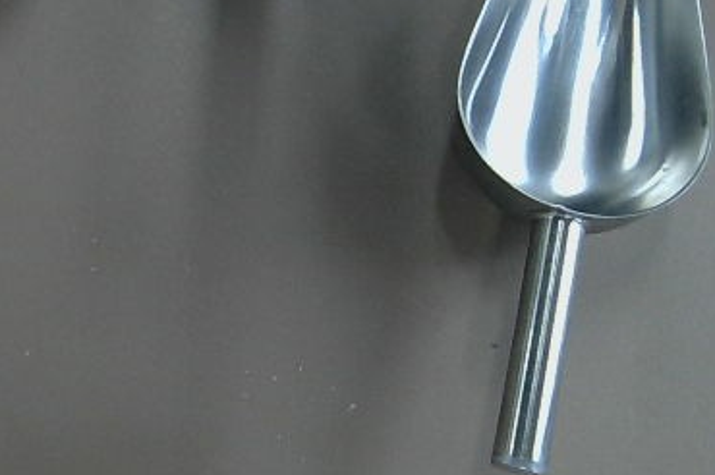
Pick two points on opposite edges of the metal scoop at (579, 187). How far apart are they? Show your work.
Real span ~ 7.3 cm
Edges: (493, 196), (697, 176)
Span in the image = sqrt((697 - 493)**2 + (196 - 176)**2) = 205 px
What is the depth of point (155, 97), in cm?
38.4
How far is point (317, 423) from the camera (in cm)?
36.1
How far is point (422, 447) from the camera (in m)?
0.359
